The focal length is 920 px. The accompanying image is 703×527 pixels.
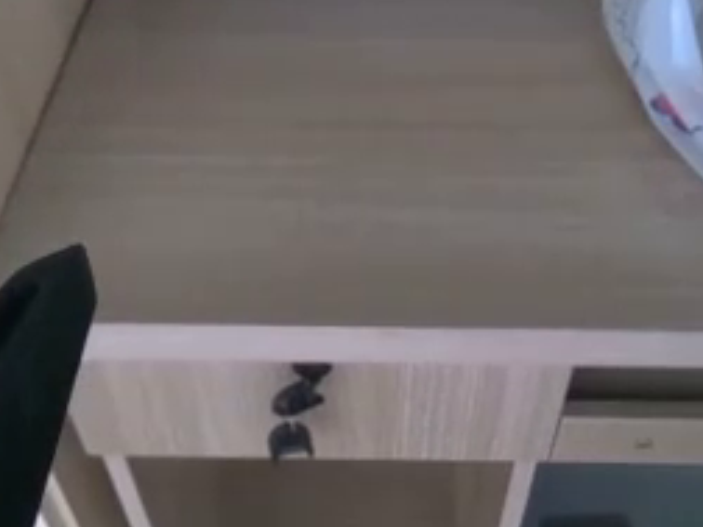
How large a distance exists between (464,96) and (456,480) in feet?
1.742

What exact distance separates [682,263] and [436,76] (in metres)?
0.205

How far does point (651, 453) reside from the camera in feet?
1.835

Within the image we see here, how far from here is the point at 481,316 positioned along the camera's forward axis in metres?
0.463

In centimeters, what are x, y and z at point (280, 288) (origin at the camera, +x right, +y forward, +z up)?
(-3.7, 47.5, -1.5)

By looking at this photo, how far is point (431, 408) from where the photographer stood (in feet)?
1.732

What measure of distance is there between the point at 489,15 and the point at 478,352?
11.39 inches

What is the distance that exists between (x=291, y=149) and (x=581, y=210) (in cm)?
17.3

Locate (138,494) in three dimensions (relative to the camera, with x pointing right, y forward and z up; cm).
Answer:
(-15.0, 63.4, -16.4)

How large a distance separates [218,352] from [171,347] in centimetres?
2.4

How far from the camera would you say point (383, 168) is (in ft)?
1.773

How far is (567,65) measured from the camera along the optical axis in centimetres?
61.1

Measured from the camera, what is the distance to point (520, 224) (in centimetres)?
51.0

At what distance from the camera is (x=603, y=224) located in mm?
511

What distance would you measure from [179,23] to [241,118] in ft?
0.371

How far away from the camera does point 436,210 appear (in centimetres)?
51.7

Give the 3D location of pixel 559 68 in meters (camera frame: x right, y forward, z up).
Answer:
(0.136, 0.608, 0.127)

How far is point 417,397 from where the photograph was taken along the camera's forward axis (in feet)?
1.709
